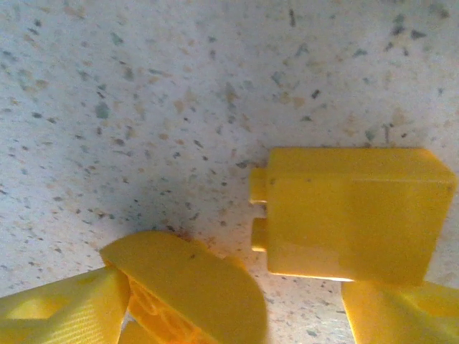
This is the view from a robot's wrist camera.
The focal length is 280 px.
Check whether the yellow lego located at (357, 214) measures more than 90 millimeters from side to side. no
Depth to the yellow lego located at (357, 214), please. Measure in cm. roughly 6.5 centimeters
